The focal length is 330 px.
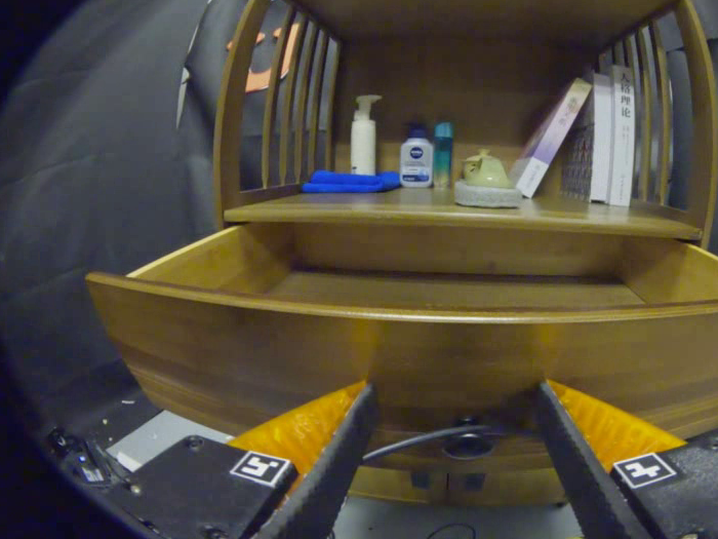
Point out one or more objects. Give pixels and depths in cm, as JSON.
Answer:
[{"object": "open drawer", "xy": [450, 344], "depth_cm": 13.1}]

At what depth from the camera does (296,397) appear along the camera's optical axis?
17.1 cm

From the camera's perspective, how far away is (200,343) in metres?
0.179

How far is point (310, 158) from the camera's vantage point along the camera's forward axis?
1.884 feet

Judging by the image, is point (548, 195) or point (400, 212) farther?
point (548, 195)

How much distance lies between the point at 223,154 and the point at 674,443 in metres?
0.430

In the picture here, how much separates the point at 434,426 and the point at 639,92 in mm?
576

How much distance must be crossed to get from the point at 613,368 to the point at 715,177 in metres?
0.297

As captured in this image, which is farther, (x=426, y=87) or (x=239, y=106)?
(x=426, y=87)

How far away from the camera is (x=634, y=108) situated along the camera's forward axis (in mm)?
307

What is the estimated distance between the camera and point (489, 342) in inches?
4.93

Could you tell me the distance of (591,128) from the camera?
361mm

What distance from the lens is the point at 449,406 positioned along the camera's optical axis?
14.4 cm

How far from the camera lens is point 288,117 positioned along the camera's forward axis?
0.464 metres

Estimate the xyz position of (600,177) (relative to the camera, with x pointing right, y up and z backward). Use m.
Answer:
(0.348, 0.161, -0.375)

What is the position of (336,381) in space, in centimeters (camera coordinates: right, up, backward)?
(-1.4, -6.3, -15.7)

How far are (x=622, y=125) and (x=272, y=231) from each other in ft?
1.752

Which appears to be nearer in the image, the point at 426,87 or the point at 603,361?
the point at 603,361
